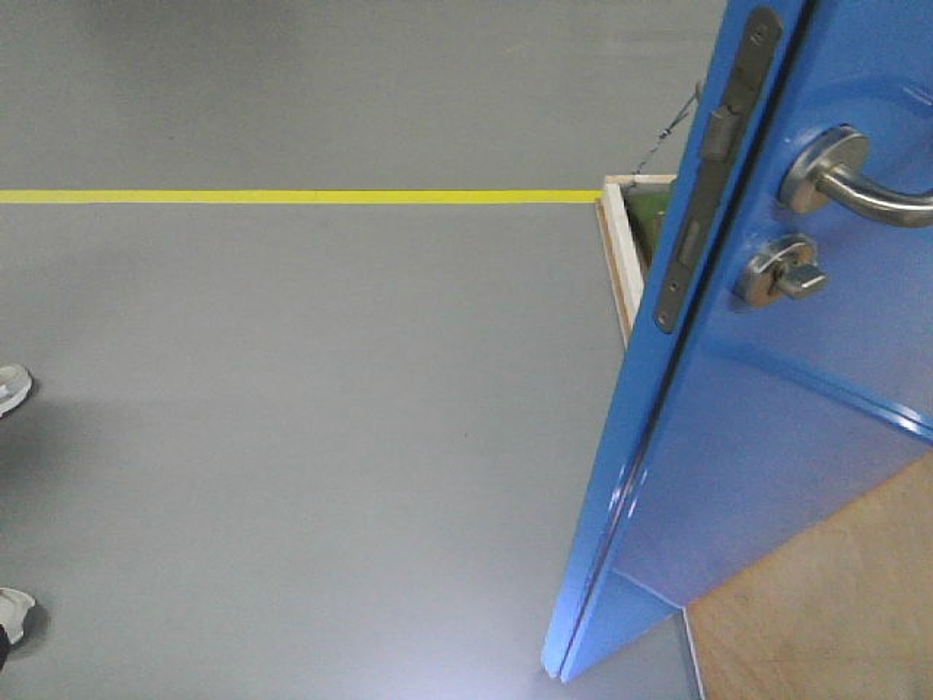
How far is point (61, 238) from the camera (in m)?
1.918
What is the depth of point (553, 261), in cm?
181.6
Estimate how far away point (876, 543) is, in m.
1.307
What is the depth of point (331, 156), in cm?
206.8
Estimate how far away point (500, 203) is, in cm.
196.9
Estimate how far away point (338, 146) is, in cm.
213.8
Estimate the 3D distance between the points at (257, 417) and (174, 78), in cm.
150.0
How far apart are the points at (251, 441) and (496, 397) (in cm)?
52.6
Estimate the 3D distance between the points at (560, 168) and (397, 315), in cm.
70.6
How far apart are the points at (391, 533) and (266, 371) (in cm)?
49.0
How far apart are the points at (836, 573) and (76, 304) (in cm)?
175.4
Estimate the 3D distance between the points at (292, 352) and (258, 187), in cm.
60.1
